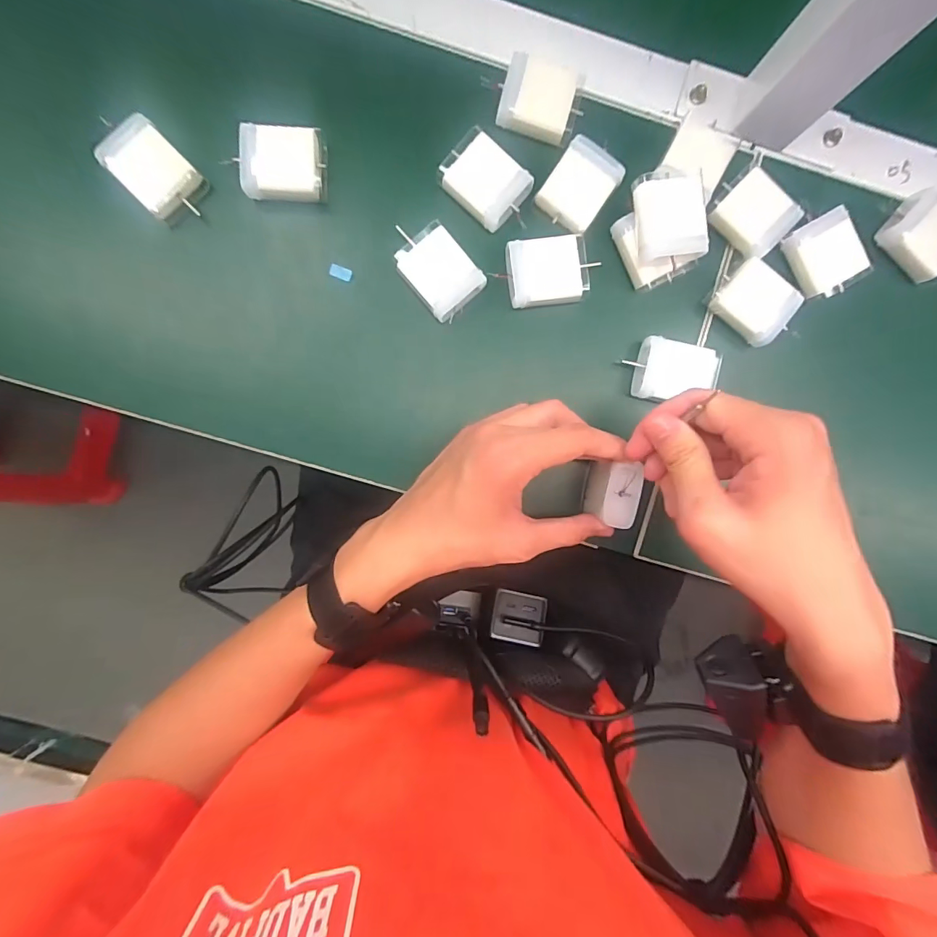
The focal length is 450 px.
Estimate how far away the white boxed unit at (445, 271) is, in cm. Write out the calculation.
Opposite edges: (396, 225), (465, 304)
True size ≈ 7.0 cm
Size in pixels = √((465 - 396)² + (304 - 225)²) = 105 px
Depth = focal length × true size / size in pixels = 450 × 7.0 / 105 = 30.0 cm
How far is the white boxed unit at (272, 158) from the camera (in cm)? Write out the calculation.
Opposite edges: (229, 162), (325, 162)
True size ≈ 6.3 cm
Size in pixels = 325 - 229 = 96 px
Depth = focal length × true size / size in pixels = 450 × 6.3 / 96 = 29.5 cm
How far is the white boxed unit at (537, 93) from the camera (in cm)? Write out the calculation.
Opposite edges: (550, 61), (526, 136)
True size ≈ 5.2 cm
Size in pixels = √((550 - 526)² + (136 - 61)²) = 79 px
Depth = focal length × true size / size in pixels = 450 × 5.2 / 79 = 29.6 cm
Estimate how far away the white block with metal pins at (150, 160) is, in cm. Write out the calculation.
Opposite edges: (112, 129), (199, 216)
True size ≈ 7.8 cm
Size in pixels = √((199 - 112)² + (216 - 129)²) = 123 px
Depth = focal length × true size / size in pixels = 450 × 7.8 / 123 = 28.5 cm
